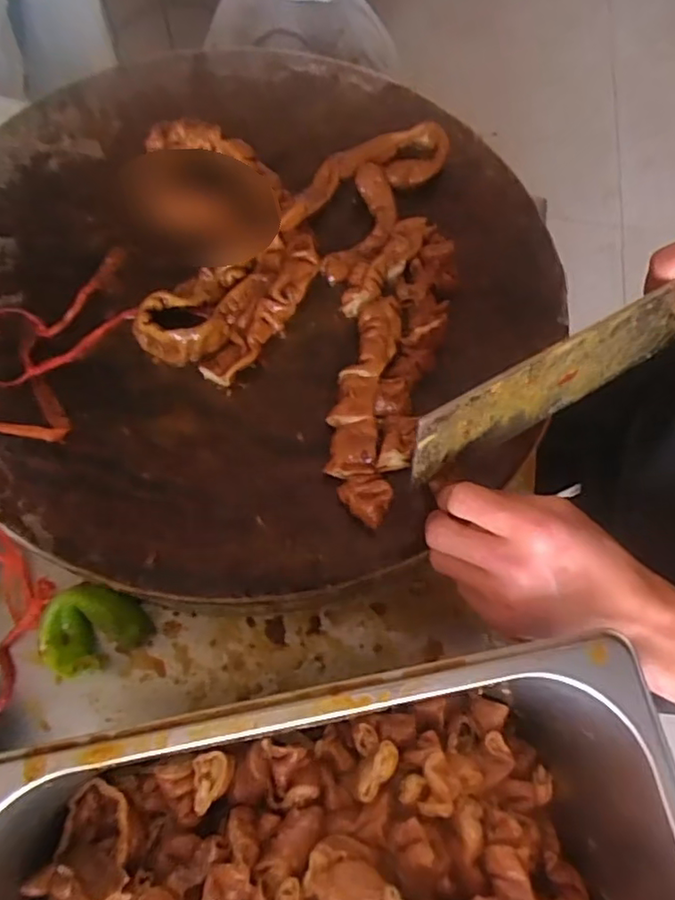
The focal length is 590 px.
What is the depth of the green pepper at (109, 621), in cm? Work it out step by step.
Endpoints: (40, 656), (139, 602)
True span ≈ 7.4 cm
Apparent span = √((139 - 40)² + (656 - 602)²) = 113 px
Depth = focal length · true span / apparent span = 590 · 7.4 / 113 = 38.6 cm
